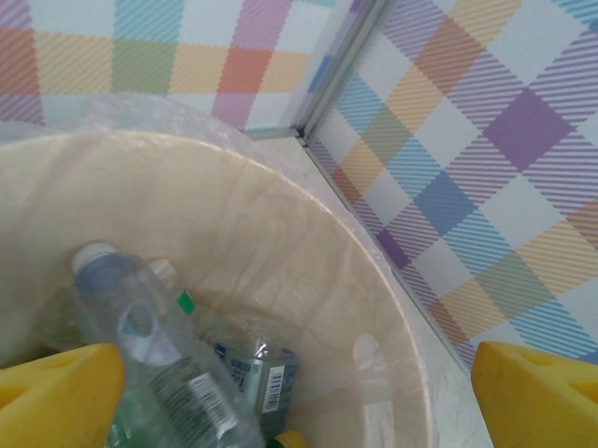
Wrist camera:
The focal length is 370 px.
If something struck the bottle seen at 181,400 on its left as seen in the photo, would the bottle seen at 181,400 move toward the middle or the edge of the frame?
the middle

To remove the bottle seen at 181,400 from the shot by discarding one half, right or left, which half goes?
left

